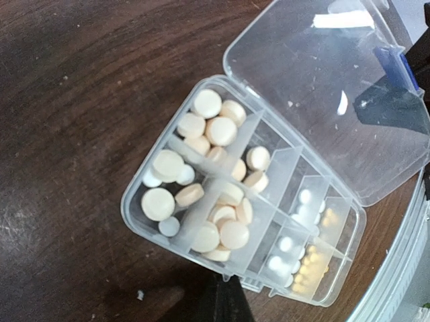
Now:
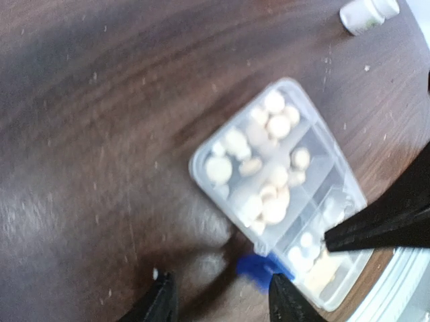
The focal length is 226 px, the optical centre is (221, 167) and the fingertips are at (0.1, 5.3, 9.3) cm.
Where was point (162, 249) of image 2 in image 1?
[147, 268]
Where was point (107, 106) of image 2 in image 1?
[79, 111]
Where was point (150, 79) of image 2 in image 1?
[126, 80]
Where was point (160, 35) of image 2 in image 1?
[139, 31]
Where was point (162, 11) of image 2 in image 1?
[140, 5]
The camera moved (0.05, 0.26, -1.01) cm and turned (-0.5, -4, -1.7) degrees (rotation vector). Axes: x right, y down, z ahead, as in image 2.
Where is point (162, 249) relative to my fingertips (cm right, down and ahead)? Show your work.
Match in image 1: (147, 268)
Lens distortion: too large to triangulate
Depth by eye ≈ 9.5 cm
Right of the camera ≈ -2.6 cm
Down from the camera ≈ 3.7 cm
Offset = (right, down, depth) − fingertips = (-2.6, 3.7, 9.5) − (0.1, 5.3, 9.3) = (-2.7, -1.6, 0.2) cm
Would the fingertips close on that exact spot? maybe
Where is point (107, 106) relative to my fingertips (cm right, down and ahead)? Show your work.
Match in image 1: (79, 111)
Lens distortion: too large to triangulate
Depth by eye ≈ 8.7 cm
Right of the camera ≈ -4.9 cm
Down from the camera ≈ -2.7 cm
Offset = (right, down, depth) − fingertips = (-4.9, -2.7, 8.7) − (0.1, 5.3, 9.3) = (-5.0, -8.0, -0.6) cm
Would the fingertips close on that exact spot? no
